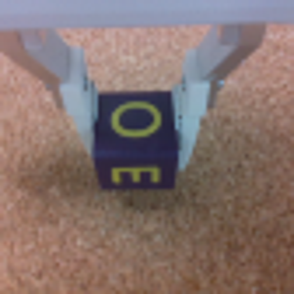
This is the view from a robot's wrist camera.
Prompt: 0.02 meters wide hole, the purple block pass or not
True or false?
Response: False

